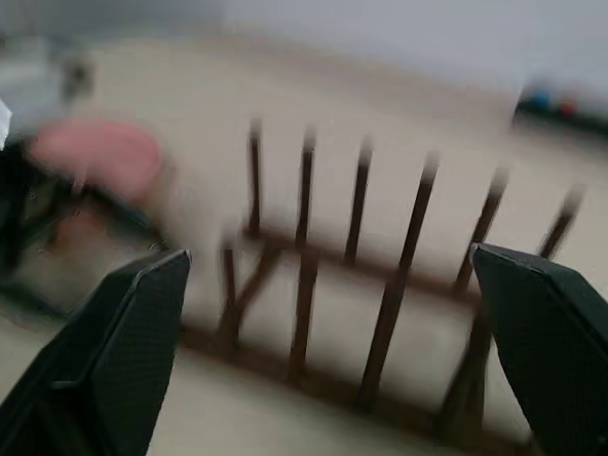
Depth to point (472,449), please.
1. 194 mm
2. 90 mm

1.

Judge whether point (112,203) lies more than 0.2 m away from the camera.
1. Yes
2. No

1.

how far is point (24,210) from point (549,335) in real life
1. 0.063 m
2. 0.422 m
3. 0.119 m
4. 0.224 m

4.

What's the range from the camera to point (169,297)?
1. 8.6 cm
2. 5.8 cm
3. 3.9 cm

1.

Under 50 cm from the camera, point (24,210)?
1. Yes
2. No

1.

